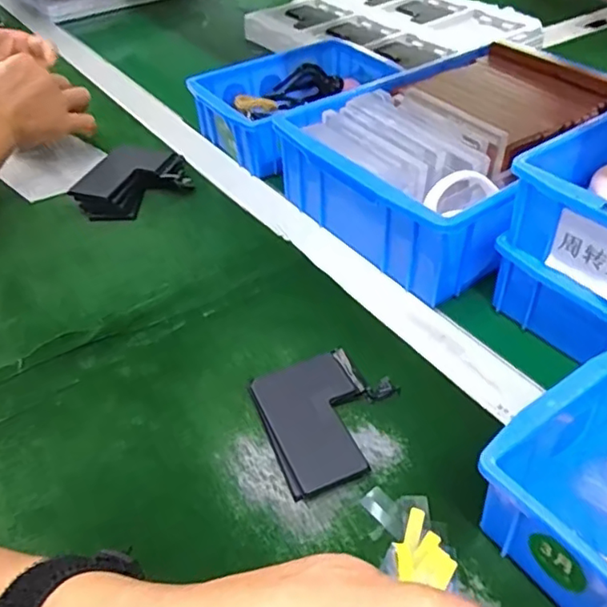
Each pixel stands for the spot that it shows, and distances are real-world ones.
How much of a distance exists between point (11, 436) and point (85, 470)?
60mm

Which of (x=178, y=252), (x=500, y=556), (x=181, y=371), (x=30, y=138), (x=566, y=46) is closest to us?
(x=500, y=556)

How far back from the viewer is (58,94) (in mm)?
582

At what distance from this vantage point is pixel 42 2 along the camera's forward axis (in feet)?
3.362

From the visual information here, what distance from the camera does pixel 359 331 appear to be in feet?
1.349

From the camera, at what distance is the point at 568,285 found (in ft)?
1.206

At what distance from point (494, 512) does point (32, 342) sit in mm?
324

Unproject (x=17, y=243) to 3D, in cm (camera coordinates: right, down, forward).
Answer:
(-24.9, -5.2, 51.4)

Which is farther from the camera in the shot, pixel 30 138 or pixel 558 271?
pixel 30 138

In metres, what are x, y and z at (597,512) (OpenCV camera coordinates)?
(0.155, 0.110, 0.312)

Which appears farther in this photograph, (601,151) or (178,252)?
(178,252)

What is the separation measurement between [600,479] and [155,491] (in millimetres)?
247

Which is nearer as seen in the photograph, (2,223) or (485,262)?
(485,262)

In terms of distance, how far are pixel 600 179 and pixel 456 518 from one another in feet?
0.794

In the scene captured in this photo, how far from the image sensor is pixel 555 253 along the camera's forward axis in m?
0.369

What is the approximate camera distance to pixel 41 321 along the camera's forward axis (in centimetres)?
43.9

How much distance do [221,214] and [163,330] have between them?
160 mm

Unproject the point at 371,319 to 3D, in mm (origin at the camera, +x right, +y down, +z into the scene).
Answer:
(48, 12, 421)

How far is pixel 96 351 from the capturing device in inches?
16.35

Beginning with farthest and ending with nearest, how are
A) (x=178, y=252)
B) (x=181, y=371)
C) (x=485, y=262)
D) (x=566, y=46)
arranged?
(x=566, y=46) > (x=178, y=252) > (x=485, y=262) > (x=181, y=371)

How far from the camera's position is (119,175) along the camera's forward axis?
0.551 meters

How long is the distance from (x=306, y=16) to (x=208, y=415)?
0.714m

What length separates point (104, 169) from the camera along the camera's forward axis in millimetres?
563
